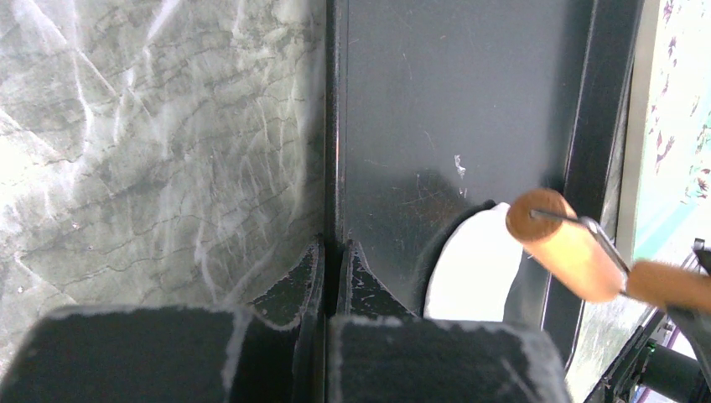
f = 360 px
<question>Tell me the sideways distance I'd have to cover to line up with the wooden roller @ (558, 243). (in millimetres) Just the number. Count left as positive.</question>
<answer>-105</answer>
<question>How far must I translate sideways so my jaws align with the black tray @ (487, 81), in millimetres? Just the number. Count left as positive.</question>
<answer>-78</answer>
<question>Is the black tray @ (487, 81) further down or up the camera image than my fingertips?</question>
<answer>up</answer>
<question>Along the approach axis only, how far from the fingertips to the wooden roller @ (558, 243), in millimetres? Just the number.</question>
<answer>15</answer>
